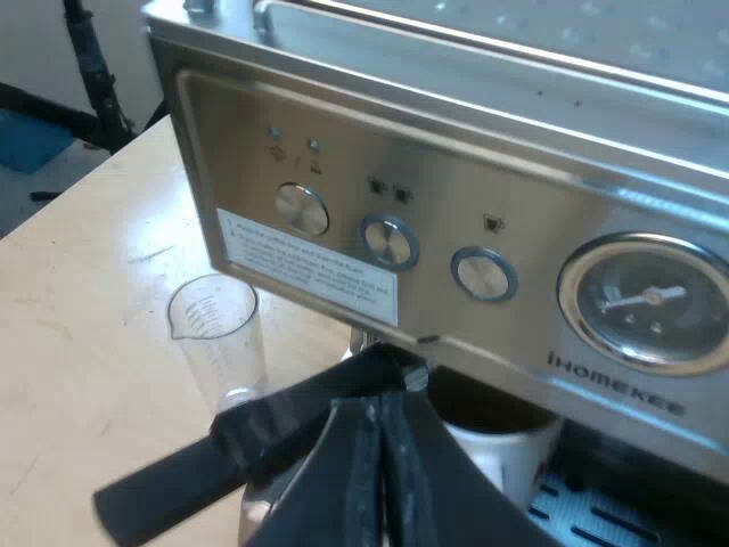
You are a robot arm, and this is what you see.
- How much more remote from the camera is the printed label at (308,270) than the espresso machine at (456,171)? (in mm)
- Something like 60 mm.
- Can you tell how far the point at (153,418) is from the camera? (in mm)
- 487 mm, roughly.
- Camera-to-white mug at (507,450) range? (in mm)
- Roughly 307 mm.
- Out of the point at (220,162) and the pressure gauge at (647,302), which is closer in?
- the pressure gauge at (647,302)
